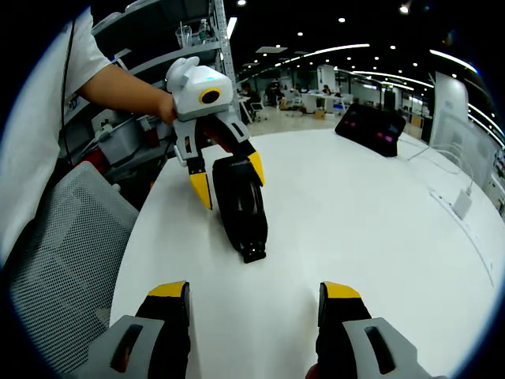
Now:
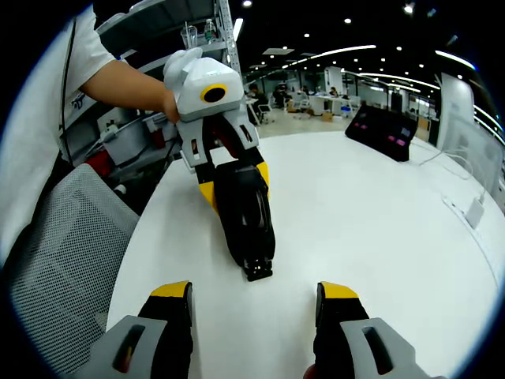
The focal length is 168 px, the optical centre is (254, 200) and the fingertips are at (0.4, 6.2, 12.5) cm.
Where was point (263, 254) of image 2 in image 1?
[257, 239]
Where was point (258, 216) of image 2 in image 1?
[252, 205]
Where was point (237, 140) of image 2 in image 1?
[231, 136]
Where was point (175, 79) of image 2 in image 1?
[177, 83]
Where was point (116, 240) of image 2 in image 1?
[117, 234]
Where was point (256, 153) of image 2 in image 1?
[248, 147]
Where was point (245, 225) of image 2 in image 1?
[241, 210]
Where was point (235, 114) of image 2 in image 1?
[226, 114]
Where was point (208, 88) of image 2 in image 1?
[206, 91]
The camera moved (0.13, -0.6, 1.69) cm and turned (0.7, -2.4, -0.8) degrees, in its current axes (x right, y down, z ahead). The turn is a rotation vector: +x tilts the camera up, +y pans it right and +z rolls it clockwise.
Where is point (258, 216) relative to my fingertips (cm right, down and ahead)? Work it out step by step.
Match in image 1: (252, 205)
Lens distortion: small
Corrected for the turn = (252, 205) rotated by (-0.7, 2.4, 0.8) degrees = (259, 207)
Parallax in y = 207 - 216 = -9 px, too small to triangulate
Estimated depth ≈ 14.4 cm
Right of the camera = (x - centre x) · depth / focal length = (258 - 254) · 14.4 / 168 = 0.3 cm
Down from the camera = (y - centre y) · depth / focal length = (216 - 200) · 14.4 / 168 = 1.4 cm
From the fingertips = (right, down, depth) - fingertips = (0.3, 1.4, 14.4) - (0.4, 6.2, 12.5) = (-0.1, -4.8, 1.9) cm
Between the fingers? no
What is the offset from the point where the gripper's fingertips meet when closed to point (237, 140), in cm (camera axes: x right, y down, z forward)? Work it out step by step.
Match in image 1: (231, 136)
Lens distortion: small
Corrected for the turn = (231, 136) rotated by (-0.7, 2.4, 0.8) degrees = (239, 138)
Parallax in x = 239 - 237 = 2 px, too small to triangulate
Estimated depth ≈ 20.9 cm
Right of the camera ≈ -2.1 cm
Down from the camera ≈ -7.8 cm
From the fingertips = (right, down, depth) - fingertips = (-2.1, -7.8, 20.9) - (0.4, 6.2, 12.5) = (-2.5, -14.0, 8.4) cm
Between the fingers? no
